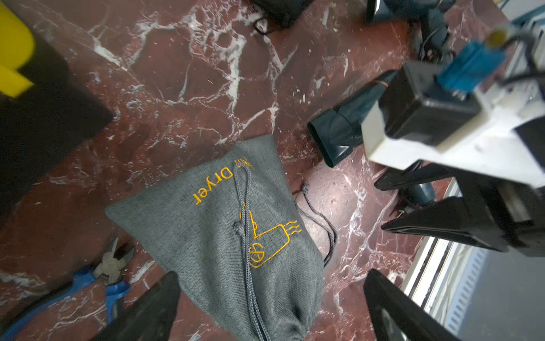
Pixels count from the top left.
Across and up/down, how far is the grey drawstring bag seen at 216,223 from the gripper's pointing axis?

5 cm left, 4 cm down

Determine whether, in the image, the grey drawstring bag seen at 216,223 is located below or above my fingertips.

above

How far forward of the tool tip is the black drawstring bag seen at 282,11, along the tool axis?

29 cm

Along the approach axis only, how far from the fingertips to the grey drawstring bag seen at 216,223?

8 cm

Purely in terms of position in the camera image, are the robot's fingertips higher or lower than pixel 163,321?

higher

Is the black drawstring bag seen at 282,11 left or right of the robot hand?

right

